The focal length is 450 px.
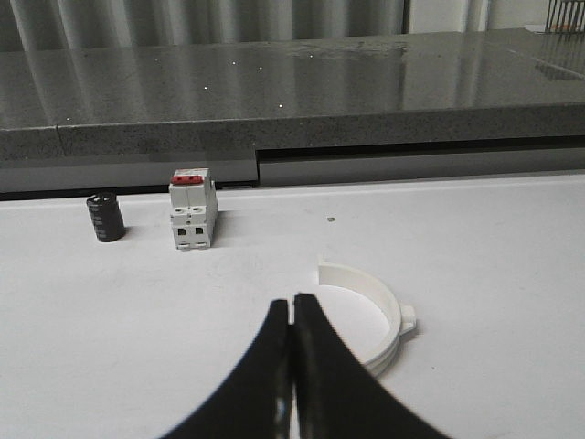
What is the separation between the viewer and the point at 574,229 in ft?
1.55

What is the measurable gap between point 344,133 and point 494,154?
20.1 cm

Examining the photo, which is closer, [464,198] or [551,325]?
[551,325]

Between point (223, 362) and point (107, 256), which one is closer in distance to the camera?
point (223, 362)

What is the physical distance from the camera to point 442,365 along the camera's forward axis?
12.68 inches

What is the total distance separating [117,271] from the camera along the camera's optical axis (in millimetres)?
440

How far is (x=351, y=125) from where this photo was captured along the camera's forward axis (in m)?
0.54

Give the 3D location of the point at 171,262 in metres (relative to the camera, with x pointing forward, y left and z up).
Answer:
(0.448, 0.117, -0.054)

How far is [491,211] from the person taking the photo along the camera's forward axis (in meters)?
0.51

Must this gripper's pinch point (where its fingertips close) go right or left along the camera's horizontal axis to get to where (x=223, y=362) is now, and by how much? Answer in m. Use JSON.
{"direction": "left", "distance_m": 0.052}

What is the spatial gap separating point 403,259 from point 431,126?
18.7 centimetres

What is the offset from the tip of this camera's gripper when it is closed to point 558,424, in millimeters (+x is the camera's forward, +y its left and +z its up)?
(161, -162, -100)

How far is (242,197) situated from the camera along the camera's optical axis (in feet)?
1.86

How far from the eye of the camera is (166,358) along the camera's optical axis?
0.34m

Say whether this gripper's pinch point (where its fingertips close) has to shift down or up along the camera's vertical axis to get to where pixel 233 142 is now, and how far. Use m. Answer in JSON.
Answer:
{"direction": "up", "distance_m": 0.112}

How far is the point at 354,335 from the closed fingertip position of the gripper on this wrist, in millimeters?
249

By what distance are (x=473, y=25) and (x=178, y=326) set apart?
1057mm

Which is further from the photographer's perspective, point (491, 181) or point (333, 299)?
point (491, 181)

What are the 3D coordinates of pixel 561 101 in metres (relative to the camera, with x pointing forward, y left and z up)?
(0.538, -0.322, 0.126)

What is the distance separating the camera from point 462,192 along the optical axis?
21.76 inches

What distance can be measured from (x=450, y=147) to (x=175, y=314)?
0.40 meters

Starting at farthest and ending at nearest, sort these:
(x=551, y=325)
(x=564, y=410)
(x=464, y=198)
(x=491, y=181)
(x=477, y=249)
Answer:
1. (x=491, y=181)
2. (x=464, y=198)
3. (x=477, y=249)
4. (x=551, y=325)
5. (x=564, y=410)

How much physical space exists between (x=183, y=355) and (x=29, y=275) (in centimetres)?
20.3

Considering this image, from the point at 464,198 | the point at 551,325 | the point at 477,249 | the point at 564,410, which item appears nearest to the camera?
the point at 564,410

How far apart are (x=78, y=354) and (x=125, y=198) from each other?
270mm

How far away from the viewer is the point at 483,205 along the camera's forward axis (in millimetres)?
523

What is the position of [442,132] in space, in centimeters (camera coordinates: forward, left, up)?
(54.1, -18.3, 9.2)
